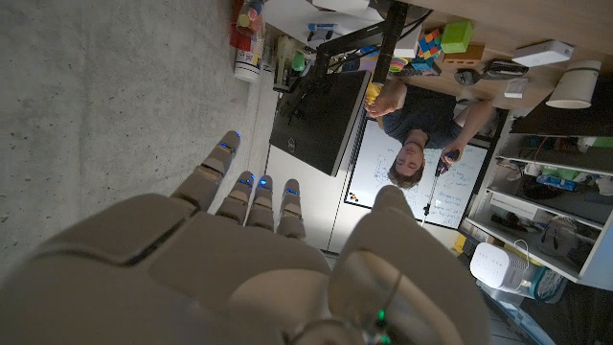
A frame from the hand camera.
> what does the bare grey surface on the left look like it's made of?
looks like concrete
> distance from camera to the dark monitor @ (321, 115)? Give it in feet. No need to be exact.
3 feet.
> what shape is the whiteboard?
it's a rectangle.
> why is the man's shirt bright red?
it's not red, it's dark
